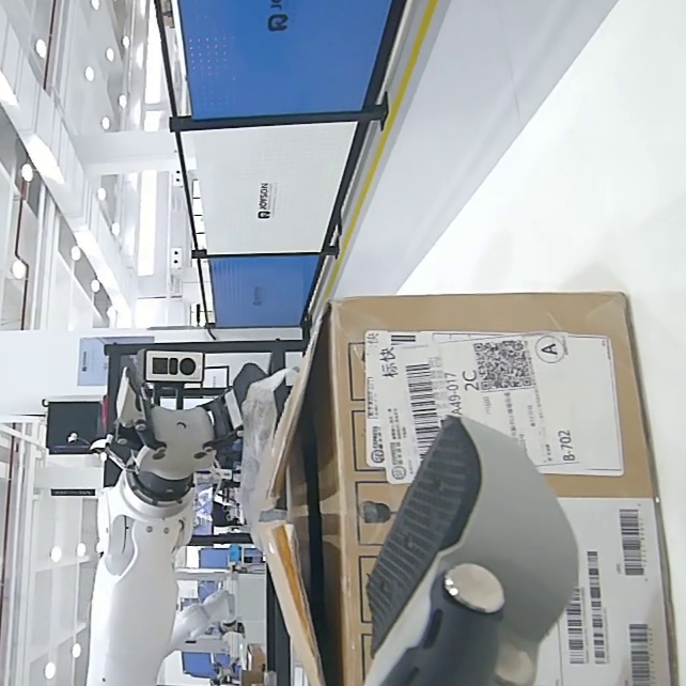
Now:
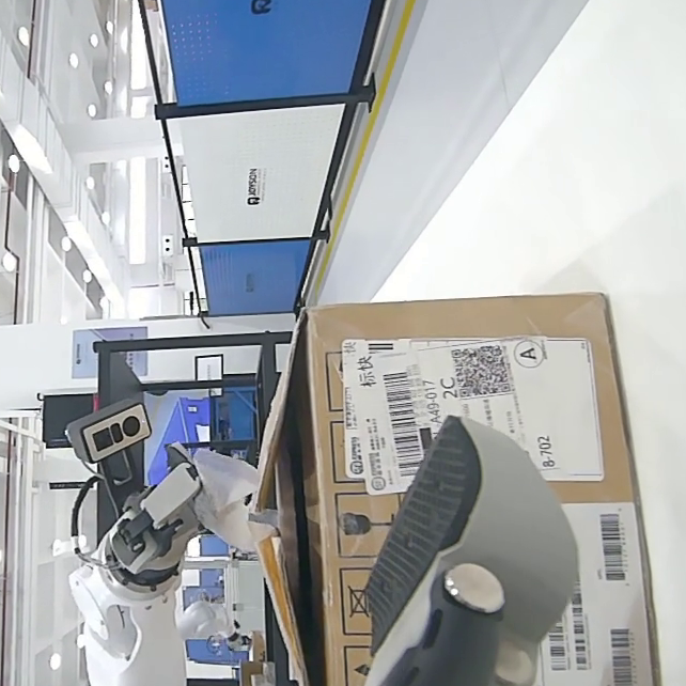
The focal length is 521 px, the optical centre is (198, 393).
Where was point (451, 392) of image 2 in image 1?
[472, 385]
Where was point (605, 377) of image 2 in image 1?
[624, 375]
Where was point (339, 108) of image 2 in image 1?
[351, 125]
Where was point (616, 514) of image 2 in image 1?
[635, 509]
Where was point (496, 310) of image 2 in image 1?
[517, 306]
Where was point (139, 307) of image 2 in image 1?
[145, 317]
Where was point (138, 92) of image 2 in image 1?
[152, 106]
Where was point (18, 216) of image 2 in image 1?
[29, 224]
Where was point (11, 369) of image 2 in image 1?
[17, 374]
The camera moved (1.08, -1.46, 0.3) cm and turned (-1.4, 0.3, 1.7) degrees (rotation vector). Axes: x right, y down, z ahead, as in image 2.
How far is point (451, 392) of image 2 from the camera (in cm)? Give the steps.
Match in image 1: (472, 385)
Lens distortion: small
With the camera's turn undone = (472, 385) rotated by (1.4, -0.3, -1.7) degrees = (468, 364)
Parallax in y = 364 - 392 = -28 px
Pixels from centre = 364 - 393 = -29 px
Depth = (focal length · move down - pixels from centre · move ahead) / parallax = (521 · (-1.46) - (-29) · 0.3) / (-28) = (-760.66 - (-8.7)) / (-28) = -751.96 / (-28) = 26.9 cm
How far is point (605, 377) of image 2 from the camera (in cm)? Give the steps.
Match in image 1: (624, 375)
Lens distortion: too large to triangulate
Depth by eye ≈ 26.1 cm
